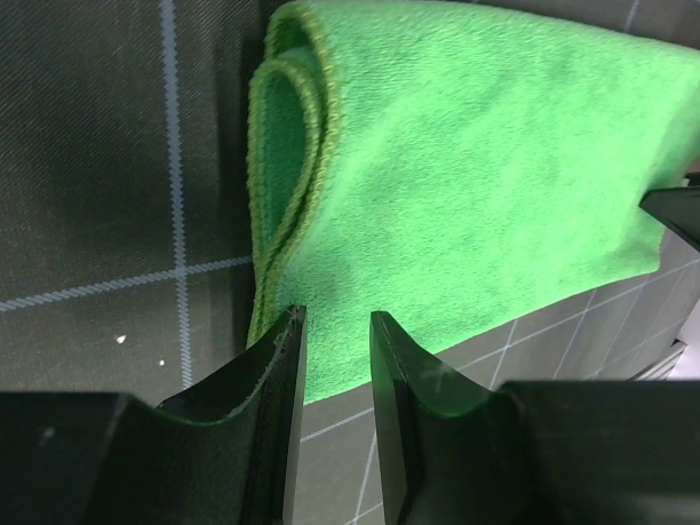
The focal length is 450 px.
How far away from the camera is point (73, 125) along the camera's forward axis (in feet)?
0.346

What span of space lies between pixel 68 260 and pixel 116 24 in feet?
0.199

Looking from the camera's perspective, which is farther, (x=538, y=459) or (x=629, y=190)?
(x=629, y=190)

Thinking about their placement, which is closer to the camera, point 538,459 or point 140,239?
point 538,459

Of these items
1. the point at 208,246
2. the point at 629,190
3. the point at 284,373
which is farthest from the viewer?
the point at 629,190

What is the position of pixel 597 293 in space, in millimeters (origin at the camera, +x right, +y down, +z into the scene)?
(202, 25, 364)

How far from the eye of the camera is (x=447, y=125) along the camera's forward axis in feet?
0.496

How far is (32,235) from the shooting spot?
0.111m

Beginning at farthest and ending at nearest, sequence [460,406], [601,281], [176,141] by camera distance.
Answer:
[601,281] → [176,141] → [460,406]

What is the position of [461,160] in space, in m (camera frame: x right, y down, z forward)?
(0.041, -0.038, 0.166)

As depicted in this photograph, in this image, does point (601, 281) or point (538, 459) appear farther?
point (601, 281)

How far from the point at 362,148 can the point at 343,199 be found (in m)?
0.018

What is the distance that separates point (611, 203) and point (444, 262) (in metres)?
0.134

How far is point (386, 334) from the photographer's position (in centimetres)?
11.8

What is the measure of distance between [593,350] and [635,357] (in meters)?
0.165

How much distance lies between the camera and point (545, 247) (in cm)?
23.5

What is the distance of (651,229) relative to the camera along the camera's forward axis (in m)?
0.304

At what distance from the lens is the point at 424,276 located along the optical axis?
0.188 meters

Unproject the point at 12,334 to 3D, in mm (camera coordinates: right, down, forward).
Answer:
(-91, 19, 119)

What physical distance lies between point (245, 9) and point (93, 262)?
79mm

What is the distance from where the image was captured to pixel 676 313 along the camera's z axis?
0.562 m

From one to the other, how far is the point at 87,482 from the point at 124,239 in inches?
4.26

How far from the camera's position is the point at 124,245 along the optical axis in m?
0.126
